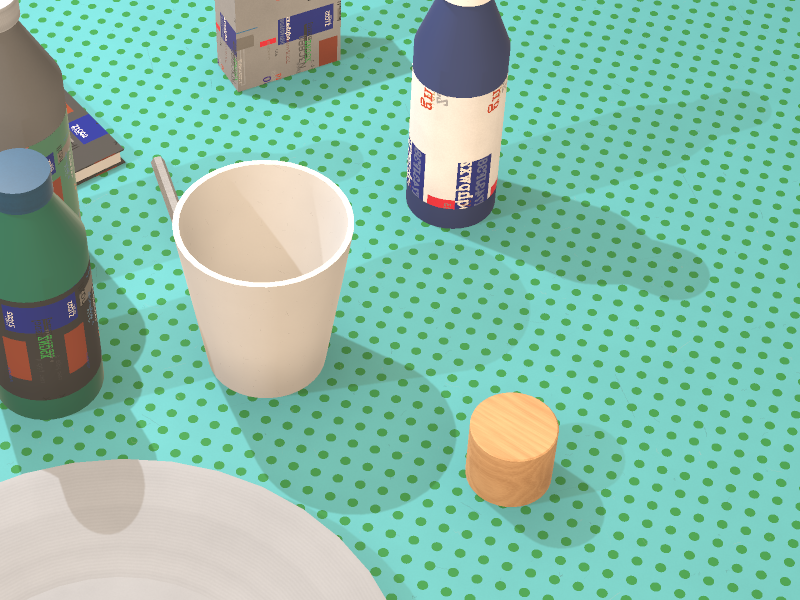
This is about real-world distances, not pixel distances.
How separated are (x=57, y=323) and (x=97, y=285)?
0.111 meters

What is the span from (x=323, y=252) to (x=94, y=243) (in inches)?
5.79

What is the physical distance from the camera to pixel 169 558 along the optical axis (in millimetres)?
830

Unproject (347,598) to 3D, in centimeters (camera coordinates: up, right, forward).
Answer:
(-13.3, -2.3, 80.8)

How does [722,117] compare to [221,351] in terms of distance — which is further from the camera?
[722,117]

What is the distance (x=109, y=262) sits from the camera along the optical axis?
968mm

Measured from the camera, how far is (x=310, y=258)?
91.3 centimetres

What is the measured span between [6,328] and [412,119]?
247 millimetres

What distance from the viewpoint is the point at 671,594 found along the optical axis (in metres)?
0.835

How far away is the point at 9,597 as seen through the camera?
0.815m

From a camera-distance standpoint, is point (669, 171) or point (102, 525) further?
point (669, 171)

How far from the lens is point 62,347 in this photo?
859 mm

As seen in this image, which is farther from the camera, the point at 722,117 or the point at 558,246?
the point at 722,117

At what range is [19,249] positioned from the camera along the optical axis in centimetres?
81.5

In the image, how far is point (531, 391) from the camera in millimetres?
916

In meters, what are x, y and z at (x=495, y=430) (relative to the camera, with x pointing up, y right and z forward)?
(-0.061, 0.045, 0.851)

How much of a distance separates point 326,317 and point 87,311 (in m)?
0.114
